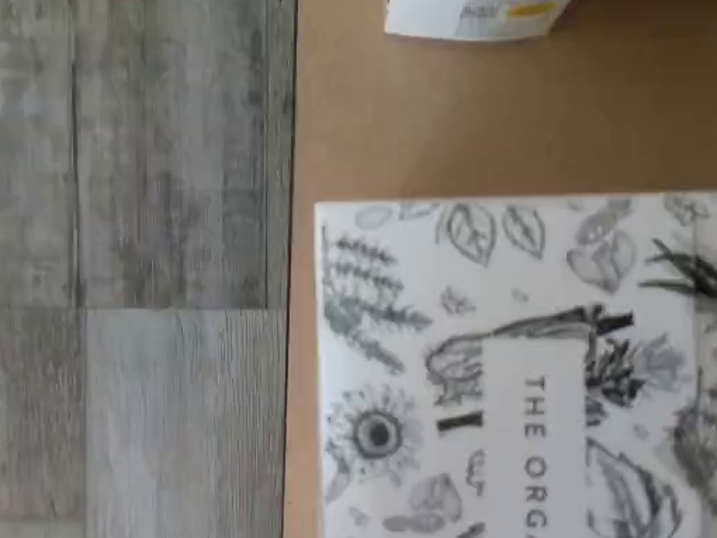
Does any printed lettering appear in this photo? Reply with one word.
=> Yes
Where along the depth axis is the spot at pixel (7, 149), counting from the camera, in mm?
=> Approx. 385 mm.
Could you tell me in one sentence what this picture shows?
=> A white box printed with grey and black drawings of plants sits on a brown surface beside a grey wood-plank floor, with part of another white item at the top edge.
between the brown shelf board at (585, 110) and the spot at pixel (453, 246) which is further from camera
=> The brown shelf board at (585, 110).
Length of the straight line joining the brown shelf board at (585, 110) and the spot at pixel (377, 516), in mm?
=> Approx. 221 mm.
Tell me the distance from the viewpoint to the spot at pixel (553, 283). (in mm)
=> Approx. 123 mm.
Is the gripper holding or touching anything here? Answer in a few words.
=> Nothing that can be seen.
